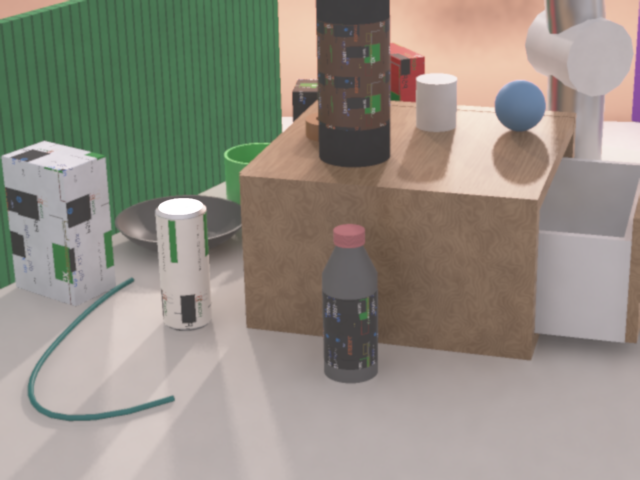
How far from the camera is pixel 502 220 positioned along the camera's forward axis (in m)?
1.337

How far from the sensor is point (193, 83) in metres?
2.130

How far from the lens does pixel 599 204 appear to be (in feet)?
5.172

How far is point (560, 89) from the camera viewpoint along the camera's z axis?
174.6 cm

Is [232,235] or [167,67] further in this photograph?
[167,67]

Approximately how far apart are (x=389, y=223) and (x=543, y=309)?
0.592 feet

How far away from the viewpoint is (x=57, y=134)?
189.7cm

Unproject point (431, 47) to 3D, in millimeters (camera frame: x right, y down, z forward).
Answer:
(383, -662, 4709)

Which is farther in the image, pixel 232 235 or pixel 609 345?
pixel 232 235

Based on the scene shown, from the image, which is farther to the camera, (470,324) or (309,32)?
(309,32)

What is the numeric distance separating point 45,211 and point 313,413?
0.414m

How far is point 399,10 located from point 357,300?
11.392 ft

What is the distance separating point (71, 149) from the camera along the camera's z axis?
60.54 inches

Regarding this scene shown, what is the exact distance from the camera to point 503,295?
4.482 ft

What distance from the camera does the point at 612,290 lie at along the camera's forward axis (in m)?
1.361

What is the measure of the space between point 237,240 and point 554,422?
0.566 metres

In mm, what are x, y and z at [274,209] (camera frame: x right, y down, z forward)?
(-47, -31, 1406)
